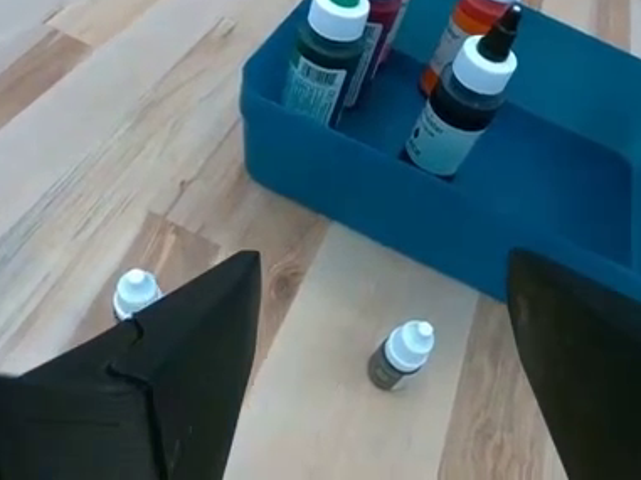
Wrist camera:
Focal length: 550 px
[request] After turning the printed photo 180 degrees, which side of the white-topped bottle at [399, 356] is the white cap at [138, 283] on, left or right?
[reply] right
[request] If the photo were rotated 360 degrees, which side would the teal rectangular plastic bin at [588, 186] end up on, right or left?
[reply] right
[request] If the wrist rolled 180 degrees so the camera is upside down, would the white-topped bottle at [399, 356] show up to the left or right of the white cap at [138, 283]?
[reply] left
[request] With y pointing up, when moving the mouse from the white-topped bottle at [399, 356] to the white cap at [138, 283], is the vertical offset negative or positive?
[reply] positive
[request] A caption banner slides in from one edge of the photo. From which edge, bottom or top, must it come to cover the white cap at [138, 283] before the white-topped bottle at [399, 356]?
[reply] top
